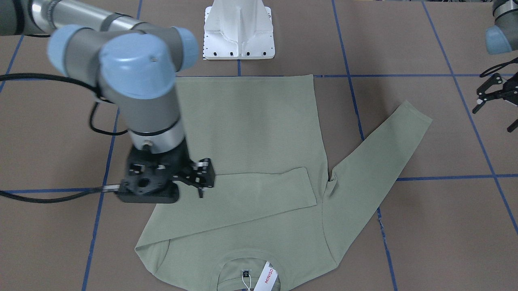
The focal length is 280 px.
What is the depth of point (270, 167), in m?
0.854
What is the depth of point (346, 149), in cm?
89.1
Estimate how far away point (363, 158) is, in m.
0.884
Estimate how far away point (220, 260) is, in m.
0.738
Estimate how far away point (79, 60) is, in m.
0.347
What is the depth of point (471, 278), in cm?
75.3
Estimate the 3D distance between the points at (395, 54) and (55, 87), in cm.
122.7
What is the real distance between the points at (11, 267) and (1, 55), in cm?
73.9
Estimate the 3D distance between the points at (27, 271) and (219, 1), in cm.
95.6
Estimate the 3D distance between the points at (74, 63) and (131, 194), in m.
0.181
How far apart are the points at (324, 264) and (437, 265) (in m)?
0.312
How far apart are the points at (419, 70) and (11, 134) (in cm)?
140.8
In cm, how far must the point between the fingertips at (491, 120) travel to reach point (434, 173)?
21.9
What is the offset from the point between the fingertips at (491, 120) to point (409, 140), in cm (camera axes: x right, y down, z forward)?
-11.3, 4.7, 18.7
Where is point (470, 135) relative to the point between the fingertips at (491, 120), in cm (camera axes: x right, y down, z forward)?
10.1, 3.0, 20.6
